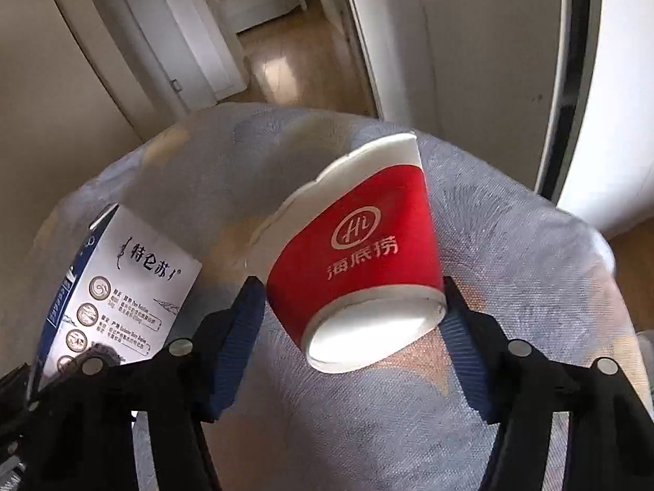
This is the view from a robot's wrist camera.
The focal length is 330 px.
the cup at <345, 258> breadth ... 6.4 cm
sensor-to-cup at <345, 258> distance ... 9.9 cm
